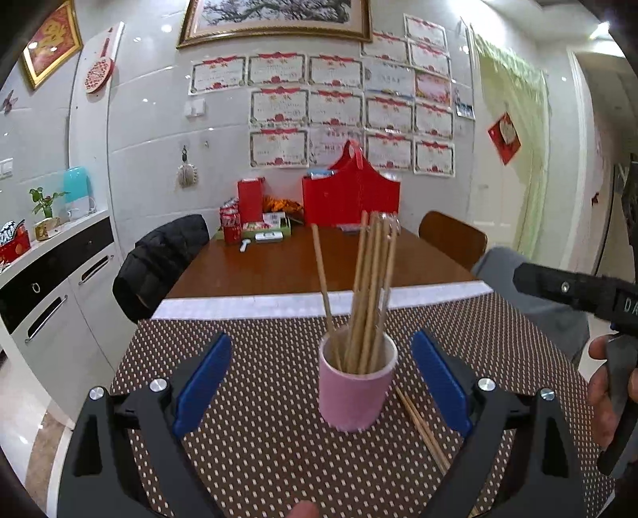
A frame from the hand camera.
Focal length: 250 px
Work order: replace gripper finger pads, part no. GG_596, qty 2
Find the distance between the pink cup @ (356, 385) and the camera.
Answer: about 8.1 inches
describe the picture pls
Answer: A gripper with blue-padded jaws reaches toward a pink cup of wooden sticks on a table with a brown dotted cover, in a room with certificates on the wall.
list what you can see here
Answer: pink cup, wooden sticks, dotted tablecloth, table, chairs, red bag, drink can, wall certificates, white cabinet, gripper jaws
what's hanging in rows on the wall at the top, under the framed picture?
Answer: certificates with red headings
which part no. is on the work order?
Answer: GG_596
